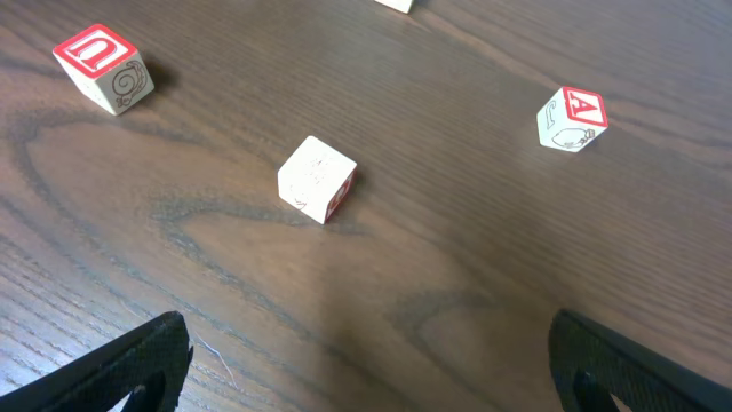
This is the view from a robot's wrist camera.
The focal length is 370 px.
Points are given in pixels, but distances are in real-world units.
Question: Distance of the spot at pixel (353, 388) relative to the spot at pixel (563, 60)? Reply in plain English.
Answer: The direct distance between the spot at pixel (563, 60) and the spot at pixel (353, 388) works out to 30 cm.

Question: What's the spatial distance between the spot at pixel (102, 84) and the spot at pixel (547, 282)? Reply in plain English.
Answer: The vector from the spot at pixel (102, 84) to the spot at pixel (547, 282) has a length of 27 cm.

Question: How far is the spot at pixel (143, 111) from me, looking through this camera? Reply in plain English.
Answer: The picture puts the spot at pixel (143, 111) at a depth of 22 cm.

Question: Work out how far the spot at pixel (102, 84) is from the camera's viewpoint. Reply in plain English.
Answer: The spot at pixel (102, 84) lies at roughly 19 cm from the camera.

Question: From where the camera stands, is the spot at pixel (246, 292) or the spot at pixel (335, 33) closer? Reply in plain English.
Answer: Of the spot at pixel (335, 33) and the spot at pixel (246, 292), the one nearer the lens is the spot at pixel (246, 292).

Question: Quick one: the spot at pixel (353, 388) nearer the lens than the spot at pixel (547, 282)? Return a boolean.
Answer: true

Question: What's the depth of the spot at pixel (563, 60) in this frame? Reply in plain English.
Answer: Looking through the camera, the spot at pixel (563, 60) is about 31 cm away.

